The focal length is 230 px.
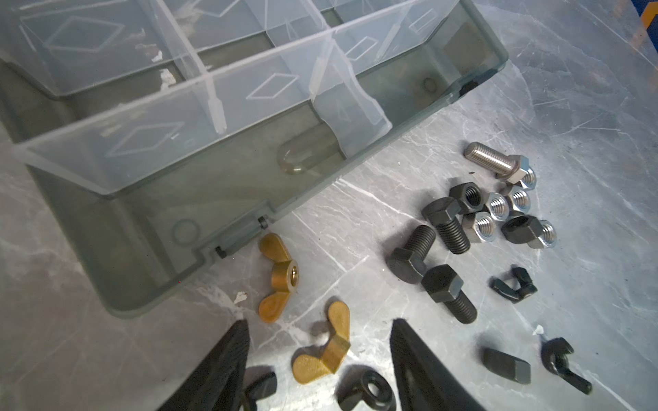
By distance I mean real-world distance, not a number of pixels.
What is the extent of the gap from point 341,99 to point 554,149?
272mm

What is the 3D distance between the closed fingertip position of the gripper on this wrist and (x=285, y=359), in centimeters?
6.6

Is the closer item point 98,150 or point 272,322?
point 98,150

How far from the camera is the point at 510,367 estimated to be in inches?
6.39

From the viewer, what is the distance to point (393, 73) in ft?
0.703

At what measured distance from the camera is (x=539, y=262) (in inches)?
8.46

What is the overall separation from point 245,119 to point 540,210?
28.8 cm

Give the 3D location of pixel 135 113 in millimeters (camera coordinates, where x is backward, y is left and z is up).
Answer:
(-96, 77, 34)

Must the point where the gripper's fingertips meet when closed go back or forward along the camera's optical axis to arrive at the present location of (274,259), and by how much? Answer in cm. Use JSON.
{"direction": "forward", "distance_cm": 5.4}

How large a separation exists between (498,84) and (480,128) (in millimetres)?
69

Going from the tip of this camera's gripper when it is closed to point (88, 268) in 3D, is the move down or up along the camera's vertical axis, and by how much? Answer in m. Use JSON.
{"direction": "up", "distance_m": 0.027}

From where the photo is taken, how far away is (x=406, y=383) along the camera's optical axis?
84 mm

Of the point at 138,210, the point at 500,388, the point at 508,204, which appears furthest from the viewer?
the point at 508,204

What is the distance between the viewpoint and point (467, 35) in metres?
0.200

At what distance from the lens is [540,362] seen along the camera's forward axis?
19.2cm

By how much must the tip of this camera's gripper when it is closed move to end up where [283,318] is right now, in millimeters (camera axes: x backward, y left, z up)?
(-52, 23, -19)

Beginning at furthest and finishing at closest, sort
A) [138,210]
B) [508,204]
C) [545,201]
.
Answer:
[545,201], [508,204], [138,210]

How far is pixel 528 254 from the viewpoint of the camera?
214mm

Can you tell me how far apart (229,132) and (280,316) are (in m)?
0.117

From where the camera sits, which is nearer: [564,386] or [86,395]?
[86,395]

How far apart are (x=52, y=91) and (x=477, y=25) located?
30.1 cm

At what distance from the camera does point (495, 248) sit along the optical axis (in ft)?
0.672

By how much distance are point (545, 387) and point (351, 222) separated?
0.675ft

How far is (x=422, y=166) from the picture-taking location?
202 mm

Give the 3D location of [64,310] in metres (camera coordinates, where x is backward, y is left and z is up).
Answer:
(-0.120, 0.133, -0.053)

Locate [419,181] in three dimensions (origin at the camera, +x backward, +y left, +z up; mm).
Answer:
(-198, -85, 16)

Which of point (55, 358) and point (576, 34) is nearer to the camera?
point (55, 358)
